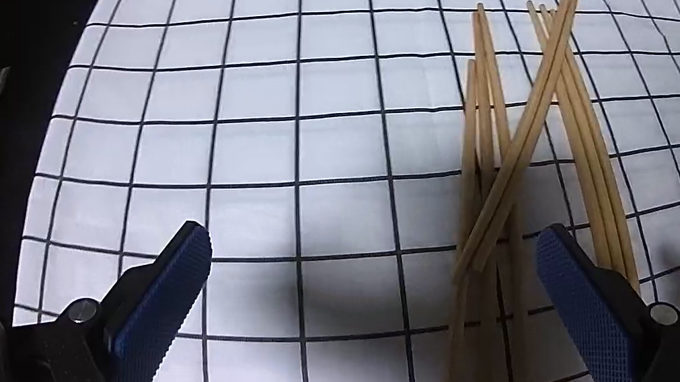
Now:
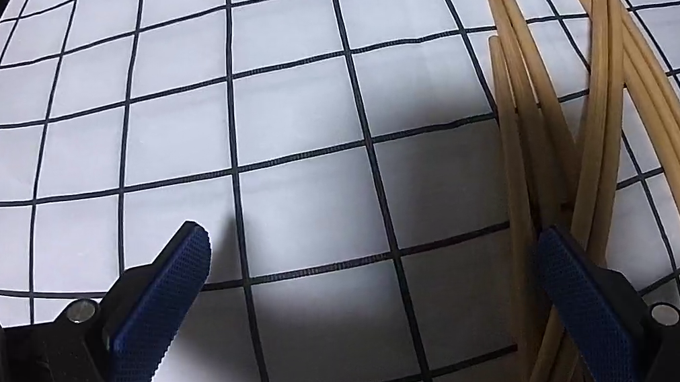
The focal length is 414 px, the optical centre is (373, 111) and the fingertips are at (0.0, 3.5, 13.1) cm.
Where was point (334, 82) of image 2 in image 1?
[365, 75]
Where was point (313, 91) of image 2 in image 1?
[351, 78]
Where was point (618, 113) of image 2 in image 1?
[545, 120]
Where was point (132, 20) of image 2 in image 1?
[225, 12]
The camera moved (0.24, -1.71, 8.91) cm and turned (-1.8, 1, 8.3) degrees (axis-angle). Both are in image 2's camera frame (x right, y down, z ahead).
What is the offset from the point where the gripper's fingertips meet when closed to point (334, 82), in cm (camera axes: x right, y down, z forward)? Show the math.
In image 1: (365, 75)
Lens distortion: small
Corrected for the turn = (365, 75) rotated by (1.8, -1, -8.3) degrees = (352, 64)
Disparity in x = 352 − 334 = 18 px
Pixels from centre = 352 − 373 = -21 px
Depth = (focal length × move right − pixels from centre × move ahead) / disparity = (414 × 0.24 − (-21) × 8.91) / 18 = (99.36 − (-187.11)) / 18 = 286.47 / 18 = 15.9 cm
Right of the camera = (x − centre x) × depth / focal length = (334 − 373) × 15.9 / 414 = -1.5 cm
Down from the camera = (y − centre y) × depth / focal length = (82 − 111) × 15.9 / 414 = -1.1 cm
From the fingertips = (right, down, depth) − fingertips = (-1.5, -1.1, 15.9) − (0.0, 3.5, 13.1) = (-1.5, -4.6, 2.8) cm
Between the fingers? no
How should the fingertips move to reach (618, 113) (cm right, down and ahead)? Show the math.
In image 1: (545, 120)
Lens distortion: too large to triangulate
Depth by eye ≈ 13.6 cm
Right of the camera ≈ 9.2 cm
Down from the camera ≈ 0.1 cm
From the fingertips = (right, down, depth) − fingertips = (9.2, 0.1, 13.6) − (0.0, 3.5, 13.1) = (9.2, -3.4, 0.5) cm
Between the fingers? no
